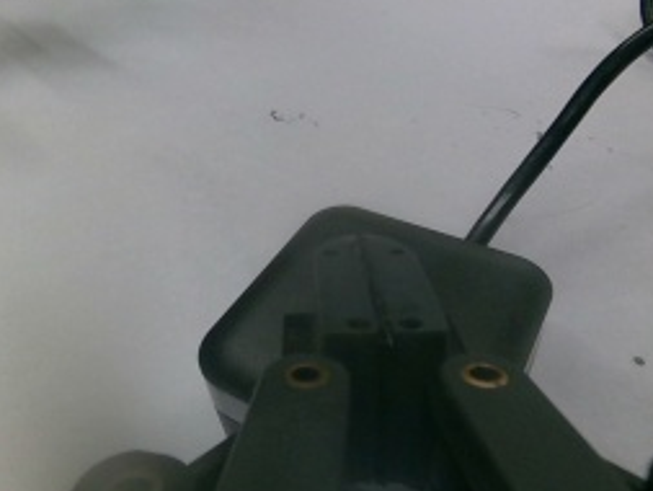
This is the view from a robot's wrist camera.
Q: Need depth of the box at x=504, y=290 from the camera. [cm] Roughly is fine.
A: 12 centimeters
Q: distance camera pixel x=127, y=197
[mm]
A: 252 millimeters
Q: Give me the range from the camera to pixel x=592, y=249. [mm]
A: 208 millimeters
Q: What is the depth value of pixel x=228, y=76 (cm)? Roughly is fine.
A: 33 centimeters
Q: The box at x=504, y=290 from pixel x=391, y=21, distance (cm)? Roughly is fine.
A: 30 centimeters
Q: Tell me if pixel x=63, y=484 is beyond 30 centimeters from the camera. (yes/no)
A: No
